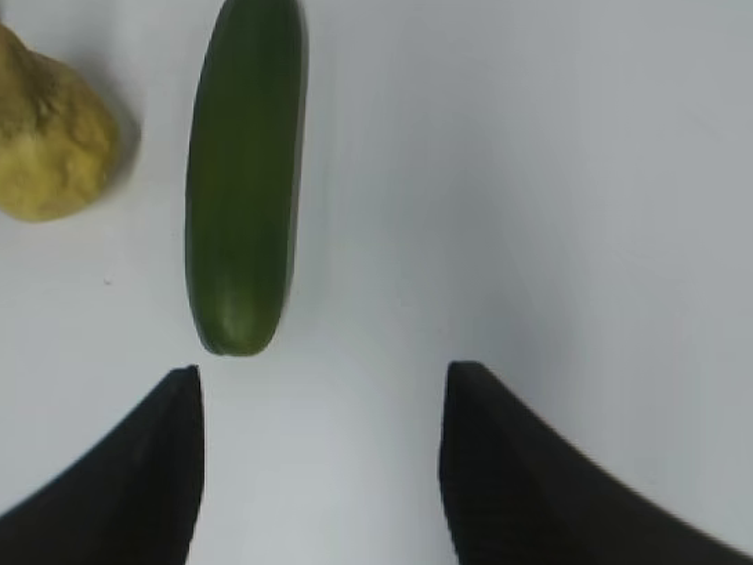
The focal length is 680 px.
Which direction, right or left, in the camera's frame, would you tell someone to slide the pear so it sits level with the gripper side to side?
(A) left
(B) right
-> (B)
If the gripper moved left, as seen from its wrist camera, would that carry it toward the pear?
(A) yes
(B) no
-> (A)
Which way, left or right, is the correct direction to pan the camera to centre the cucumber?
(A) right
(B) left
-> (B)
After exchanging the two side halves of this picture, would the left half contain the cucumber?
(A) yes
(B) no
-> (B)
